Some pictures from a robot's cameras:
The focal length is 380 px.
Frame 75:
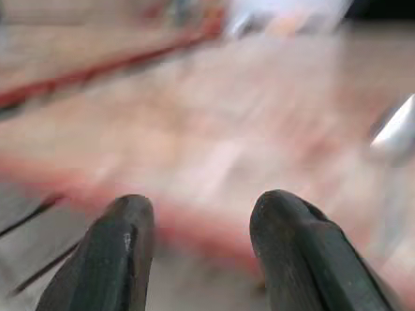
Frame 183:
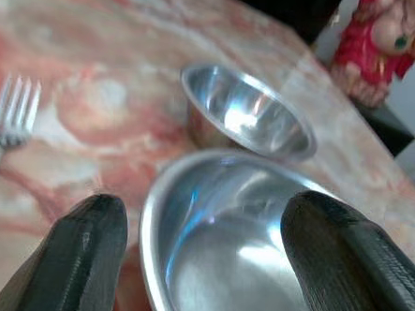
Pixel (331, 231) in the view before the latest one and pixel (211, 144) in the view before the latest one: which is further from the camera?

Pixel (211, 144) in the view before the latest one

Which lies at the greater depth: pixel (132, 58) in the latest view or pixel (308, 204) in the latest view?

Pixel (132, 58) in the latest view

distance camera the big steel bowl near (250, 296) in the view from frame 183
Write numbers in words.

Eight inches

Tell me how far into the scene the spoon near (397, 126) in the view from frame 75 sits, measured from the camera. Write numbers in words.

Twelve inches

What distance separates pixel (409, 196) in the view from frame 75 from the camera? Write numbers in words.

Nine inches

